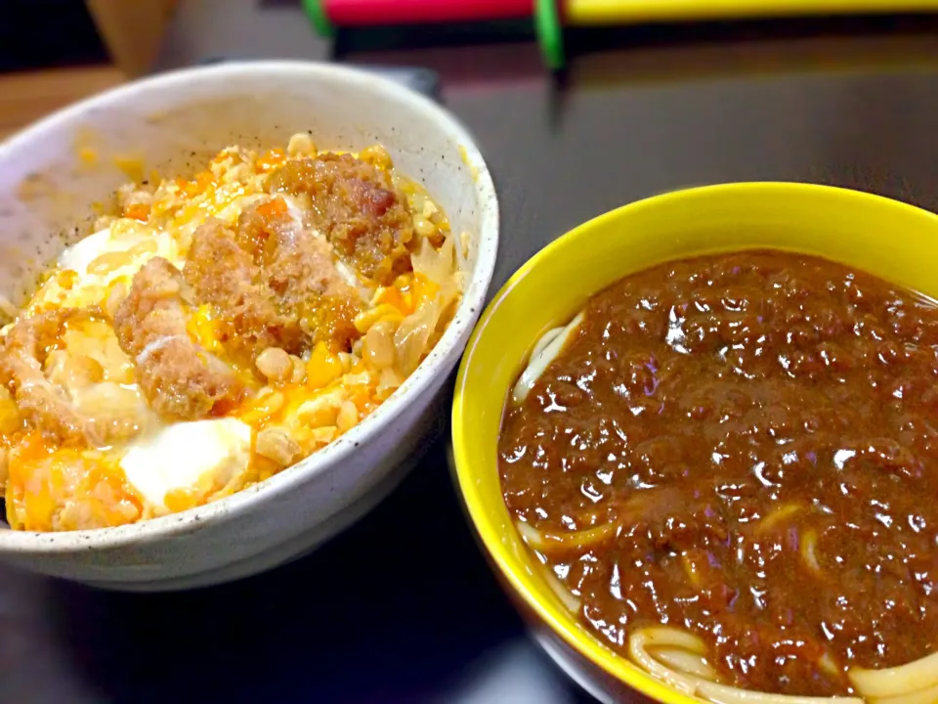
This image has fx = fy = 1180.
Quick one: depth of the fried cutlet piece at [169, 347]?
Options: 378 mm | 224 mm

378 mm

